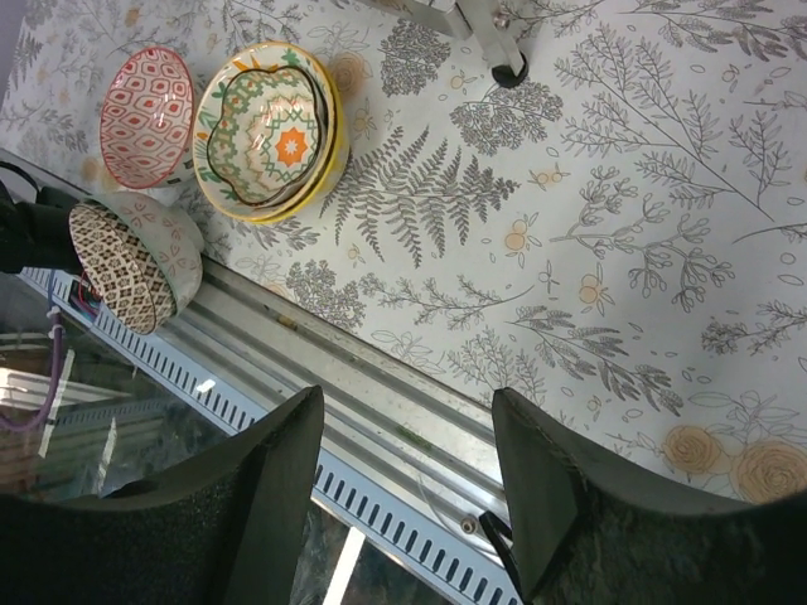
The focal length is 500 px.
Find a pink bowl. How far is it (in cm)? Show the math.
Position in the image: (146, 114)
Endpoints: (146, 48), (146, 187)
Apparent size = 187 - 48 = 139 px
True size ≈ 11.5 cm
Depth = focal length * true size / apparent size = 500 * 11.5 / 139 = 41.4 cm
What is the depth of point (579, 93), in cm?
30.8
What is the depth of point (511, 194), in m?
0.326
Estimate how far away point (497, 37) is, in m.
0.282
